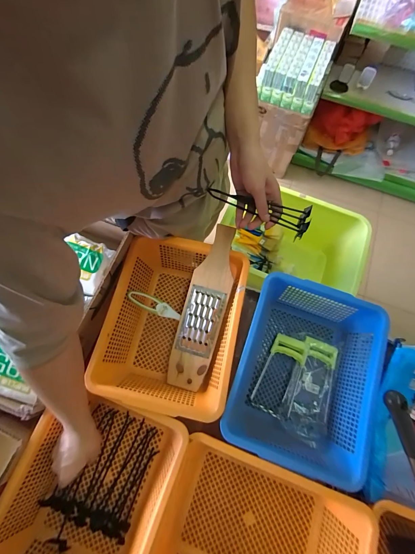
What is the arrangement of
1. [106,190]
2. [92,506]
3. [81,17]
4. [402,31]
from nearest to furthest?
[81,17] < [106,190] < [92,506] < [402,31]

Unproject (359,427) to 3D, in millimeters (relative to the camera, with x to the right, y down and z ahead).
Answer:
(307, 302, 505)

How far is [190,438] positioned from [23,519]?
371 mm

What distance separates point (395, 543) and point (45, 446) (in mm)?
770

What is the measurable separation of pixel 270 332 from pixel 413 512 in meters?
0.405

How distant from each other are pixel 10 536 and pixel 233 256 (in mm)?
707

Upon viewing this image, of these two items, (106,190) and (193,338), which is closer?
(106,190)

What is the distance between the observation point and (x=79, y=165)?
226 mm

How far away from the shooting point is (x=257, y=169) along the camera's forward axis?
42.3 cm

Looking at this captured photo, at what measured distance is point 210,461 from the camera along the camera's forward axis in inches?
22.94

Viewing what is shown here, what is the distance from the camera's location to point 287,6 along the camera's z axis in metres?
1.284

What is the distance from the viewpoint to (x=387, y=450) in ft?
1.799

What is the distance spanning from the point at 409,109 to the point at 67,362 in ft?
6.370

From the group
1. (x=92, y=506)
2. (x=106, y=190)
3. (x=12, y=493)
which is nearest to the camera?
(x=106, y=190)

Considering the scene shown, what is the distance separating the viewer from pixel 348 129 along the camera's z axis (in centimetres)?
151.4

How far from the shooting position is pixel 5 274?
0.796 ft

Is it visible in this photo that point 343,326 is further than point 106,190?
Yes

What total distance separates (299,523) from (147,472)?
35.0 centimetres

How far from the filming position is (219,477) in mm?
576

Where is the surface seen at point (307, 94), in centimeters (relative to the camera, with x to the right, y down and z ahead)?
(48.1, -87.7, 120.5)

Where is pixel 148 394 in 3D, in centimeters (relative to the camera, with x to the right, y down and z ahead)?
(-12.2, 24.3, 51.7)

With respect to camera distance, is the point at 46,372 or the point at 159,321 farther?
the point at 159,321

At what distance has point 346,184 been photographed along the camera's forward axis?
2009 millimetres
